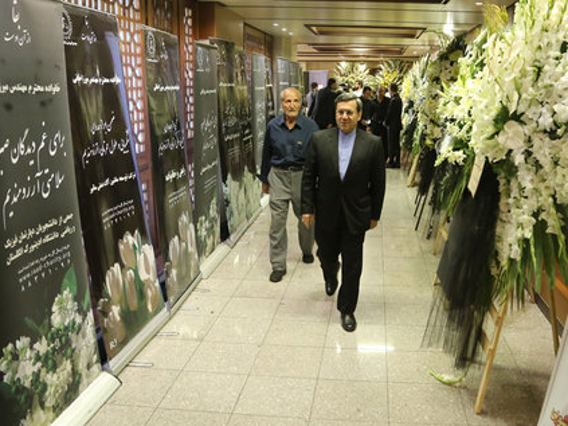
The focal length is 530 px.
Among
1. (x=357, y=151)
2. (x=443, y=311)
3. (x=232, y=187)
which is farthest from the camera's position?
(x=232, y=187)

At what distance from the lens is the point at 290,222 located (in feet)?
22.3

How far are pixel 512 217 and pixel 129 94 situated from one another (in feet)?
17.5

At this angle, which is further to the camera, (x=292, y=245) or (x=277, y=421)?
(x=292, y=245)

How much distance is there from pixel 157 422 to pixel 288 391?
2.28 feet

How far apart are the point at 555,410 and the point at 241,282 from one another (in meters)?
2.96

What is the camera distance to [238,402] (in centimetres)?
294

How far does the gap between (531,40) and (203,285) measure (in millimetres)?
3277

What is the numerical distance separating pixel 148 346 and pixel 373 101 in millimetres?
9013

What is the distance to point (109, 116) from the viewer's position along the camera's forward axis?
3.15 meters

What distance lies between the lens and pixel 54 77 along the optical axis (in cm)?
257

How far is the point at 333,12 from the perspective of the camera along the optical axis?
9365 mm

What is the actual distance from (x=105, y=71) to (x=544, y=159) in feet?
7.87

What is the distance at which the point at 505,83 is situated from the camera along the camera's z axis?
230cm

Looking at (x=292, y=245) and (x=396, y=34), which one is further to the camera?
(x=396, y=34)

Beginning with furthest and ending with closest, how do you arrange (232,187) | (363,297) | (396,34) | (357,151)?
(396,34), (232,187), (363,297), (357,151)

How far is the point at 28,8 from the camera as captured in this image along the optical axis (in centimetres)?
236

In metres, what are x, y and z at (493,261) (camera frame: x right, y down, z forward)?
(1.05, 0.24, 2.61)

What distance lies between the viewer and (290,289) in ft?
14.8

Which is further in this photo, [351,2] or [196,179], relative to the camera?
[351,2]

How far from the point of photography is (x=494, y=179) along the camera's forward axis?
2.53m

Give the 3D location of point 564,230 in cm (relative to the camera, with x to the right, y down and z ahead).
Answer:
(128, 8, 235)

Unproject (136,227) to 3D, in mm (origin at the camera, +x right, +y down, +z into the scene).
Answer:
(-933, 91, 3508)
